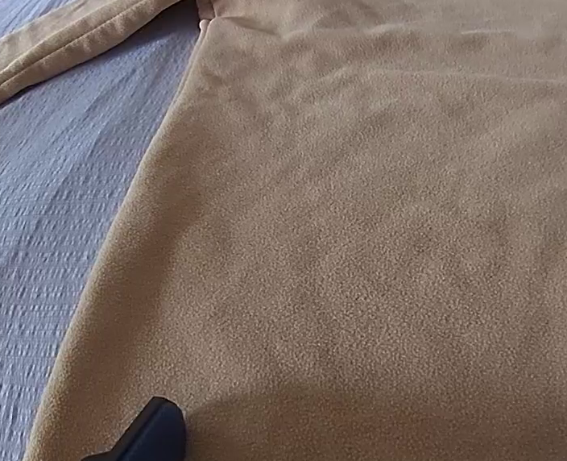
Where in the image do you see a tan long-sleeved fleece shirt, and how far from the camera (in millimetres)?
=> x=435, y=188, 149 millimeters
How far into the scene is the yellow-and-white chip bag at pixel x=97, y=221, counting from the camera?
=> yellow-and-white chip bag not visible
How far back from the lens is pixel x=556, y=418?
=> 97 millimeters
